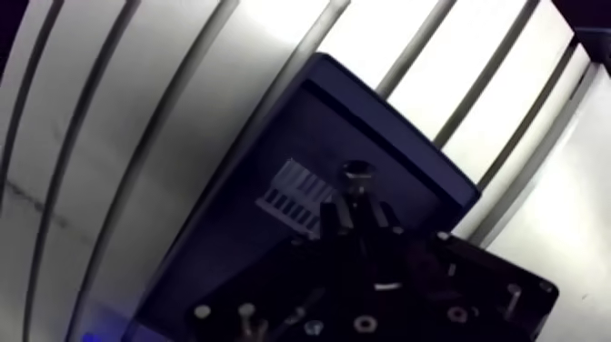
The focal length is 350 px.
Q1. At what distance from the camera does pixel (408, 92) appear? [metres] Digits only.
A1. 0.192

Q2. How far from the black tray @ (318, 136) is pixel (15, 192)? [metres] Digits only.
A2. 0.229

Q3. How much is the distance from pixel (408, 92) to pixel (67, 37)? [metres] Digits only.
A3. 0.210

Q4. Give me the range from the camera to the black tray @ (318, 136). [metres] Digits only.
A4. 0.193

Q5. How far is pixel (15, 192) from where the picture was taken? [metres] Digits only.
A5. 0.204

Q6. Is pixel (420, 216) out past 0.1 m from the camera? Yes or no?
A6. Yes.

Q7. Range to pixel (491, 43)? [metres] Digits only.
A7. 0.181

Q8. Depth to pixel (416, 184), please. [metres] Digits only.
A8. 0.208

